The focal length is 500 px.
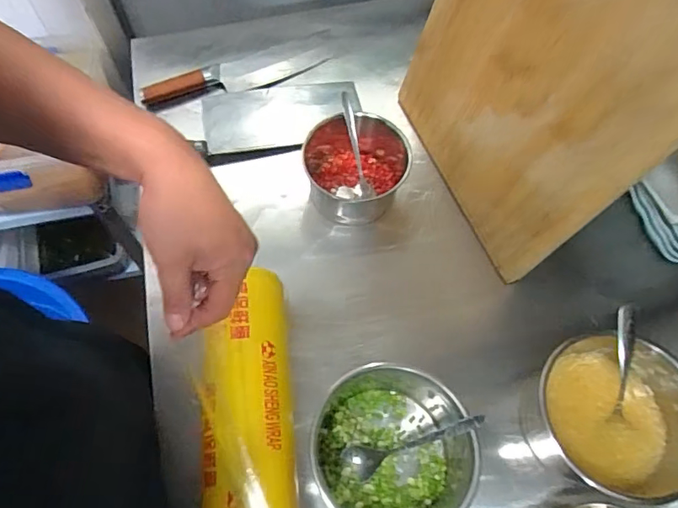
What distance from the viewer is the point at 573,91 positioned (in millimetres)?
477

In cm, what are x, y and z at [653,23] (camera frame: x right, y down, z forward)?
(23.5, -17.4, 39.9)

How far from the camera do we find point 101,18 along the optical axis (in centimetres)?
85.6

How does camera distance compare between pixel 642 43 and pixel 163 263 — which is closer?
pixel 163 263

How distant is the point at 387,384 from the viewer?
578 millimetres

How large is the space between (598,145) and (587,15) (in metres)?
0.110

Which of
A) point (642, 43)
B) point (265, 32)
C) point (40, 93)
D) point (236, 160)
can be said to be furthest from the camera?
point (265, 32)

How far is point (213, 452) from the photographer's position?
1.539ft

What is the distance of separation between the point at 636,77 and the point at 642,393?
0.318 m

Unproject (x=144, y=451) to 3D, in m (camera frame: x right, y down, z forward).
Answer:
(-0.228, 0.231, 0.571)

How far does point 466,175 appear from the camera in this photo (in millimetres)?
649

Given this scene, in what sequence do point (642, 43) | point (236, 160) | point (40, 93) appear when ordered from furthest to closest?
point (236, 160), point (642, 43), point (40, 93)

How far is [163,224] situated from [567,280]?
58.0 centimetres

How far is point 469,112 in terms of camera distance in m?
0.613

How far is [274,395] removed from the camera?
49.4cm

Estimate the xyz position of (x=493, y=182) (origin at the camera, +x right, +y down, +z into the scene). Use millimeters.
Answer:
(181, -84, 611)

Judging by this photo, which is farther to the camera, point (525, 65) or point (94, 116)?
point (525, 65)

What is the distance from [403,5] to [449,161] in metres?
0.334

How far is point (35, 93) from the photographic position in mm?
323

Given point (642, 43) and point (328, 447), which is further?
point (328, 447)

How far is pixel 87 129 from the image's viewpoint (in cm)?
33.0

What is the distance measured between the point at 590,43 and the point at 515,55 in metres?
0.089
